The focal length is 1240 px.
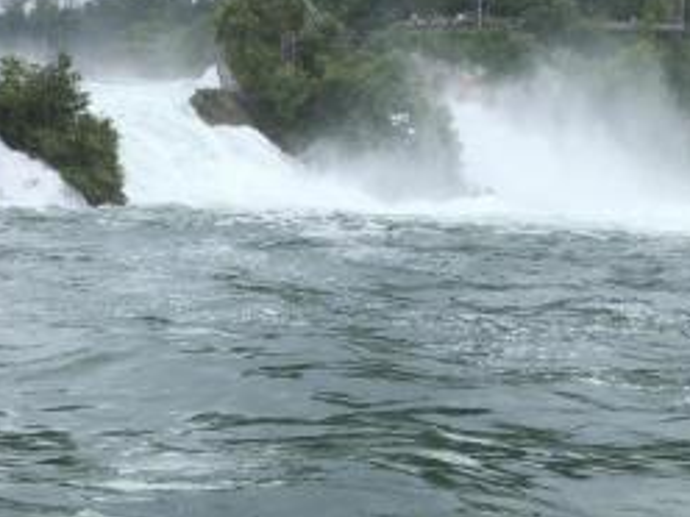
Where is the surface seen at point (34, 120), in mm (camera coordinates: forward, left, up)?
(31794, 8104, 3614)

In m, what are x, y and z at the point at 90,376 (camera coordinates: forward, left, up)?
(7.95, 1.65, -0.77)

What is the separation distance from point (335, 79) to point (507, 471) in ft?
127

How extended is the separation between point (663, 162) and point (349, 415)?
56042 mm

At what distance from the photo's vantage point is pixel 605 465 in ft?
20.8

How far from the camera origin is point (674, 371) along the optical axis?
9.24 m

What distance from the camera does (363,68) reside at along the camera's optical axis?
151ft

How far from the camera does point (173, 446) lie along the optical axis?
6.25 m

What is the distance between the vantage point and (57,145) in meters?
30.9

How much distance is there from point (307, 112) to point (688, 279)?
1107 inches

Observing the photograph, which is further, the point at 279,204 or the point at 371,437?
the point at 279,204

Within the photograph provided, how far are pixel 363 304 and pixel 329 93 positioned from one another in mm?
32359

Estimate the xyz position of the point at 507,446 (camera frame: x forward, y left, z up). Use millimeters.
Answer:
(6639, -833, -978)

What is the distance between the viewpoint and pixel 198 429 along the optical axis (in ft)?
21.8

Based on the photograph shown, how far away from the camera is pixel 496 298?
1333cm

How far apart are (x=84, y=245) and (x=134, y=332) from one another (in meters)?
7.61

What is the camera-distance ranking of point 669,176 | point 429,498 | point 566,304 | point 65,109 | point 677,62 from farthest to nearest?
point 677,62
point 669,176
point 65,109
point 566,304
point 429,498

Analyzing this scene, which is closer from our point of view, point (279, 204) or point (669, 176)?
point (279, 204)

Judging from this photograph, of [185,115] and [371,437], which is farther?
[185,115]

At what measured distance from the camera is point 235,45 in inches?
1914

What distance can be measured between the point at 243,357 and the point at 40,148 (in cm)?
2346

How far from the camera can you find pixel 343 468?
236 inches

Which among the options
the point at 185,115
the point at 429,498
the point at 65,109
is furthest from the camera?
the point at 185,115
